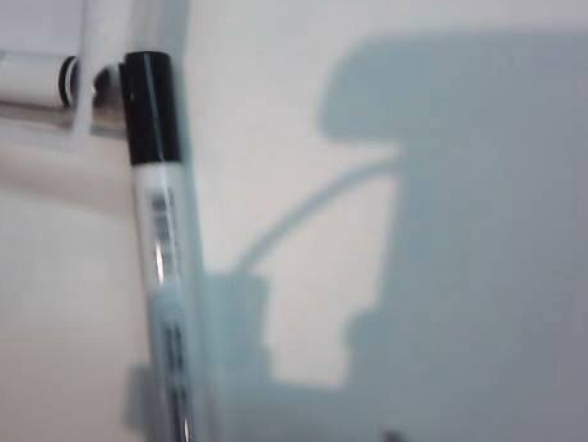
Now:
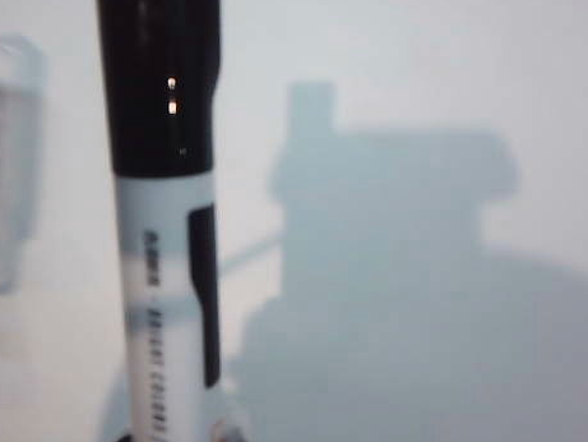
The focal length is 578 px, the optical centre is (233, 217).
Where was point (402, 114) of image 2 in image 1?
out of view
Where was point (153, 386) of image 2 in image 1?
moved
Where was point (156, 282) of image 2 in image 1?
moved
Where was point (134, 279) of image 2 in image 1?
moved
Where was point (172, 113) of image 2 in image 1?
moved
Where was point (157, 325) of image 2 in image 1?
moved
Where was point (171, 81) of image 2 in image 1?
moved
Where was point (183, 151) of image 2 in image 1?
moved
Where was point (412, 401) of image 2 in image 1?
out of view
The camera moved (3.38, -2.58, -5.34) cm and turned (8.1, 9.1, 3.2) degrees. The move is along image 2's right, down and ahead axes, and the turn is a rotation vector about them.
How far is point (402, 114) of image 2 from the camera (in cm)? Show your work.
Match in image 1: out of view, so can't triangulate
Depth ≈ 21.9 cm
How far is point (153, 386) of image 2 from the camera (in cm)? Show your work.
Match in image 1: it moved, so can't triangulate
Depth ≈ 7.4 cm
